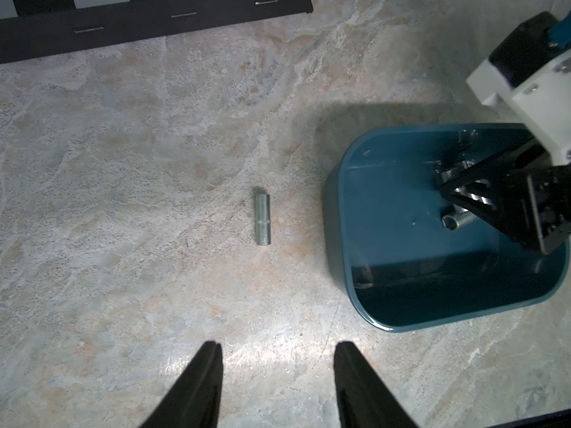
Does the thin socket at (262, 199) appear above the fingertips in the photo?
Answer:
Yes
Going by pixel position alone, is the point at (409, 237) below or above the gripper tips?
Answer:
Above
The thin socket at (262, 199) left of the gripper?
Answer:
Yes
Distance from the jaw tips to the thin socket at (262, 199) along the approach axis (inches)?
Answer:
6.2 inches
